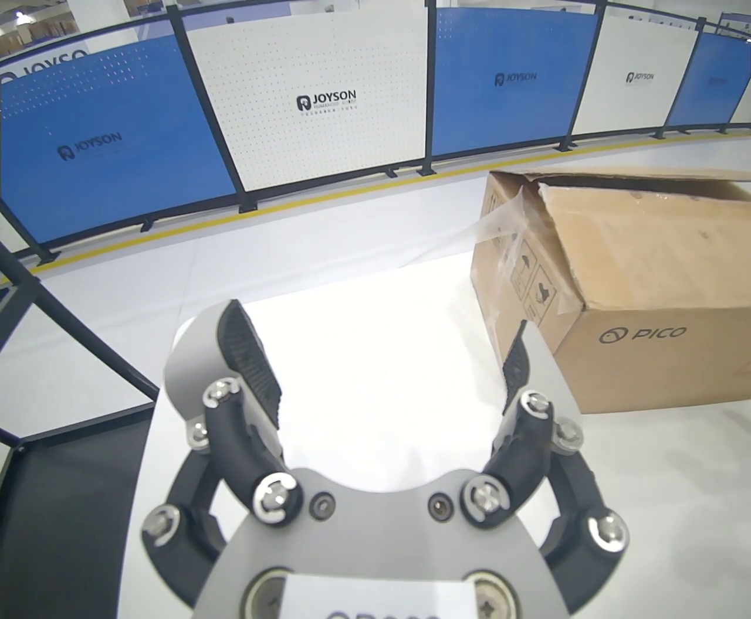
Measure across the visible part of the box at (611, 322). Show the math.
Physical size ≈ 23.9 cm
Edges: (611, 168), (611, 411)
Size in pixels = 411 - 168 = 243 px
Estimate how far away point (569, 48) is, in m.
2.088
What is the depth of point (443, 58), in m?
1.906
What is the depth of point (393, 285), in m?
0.445
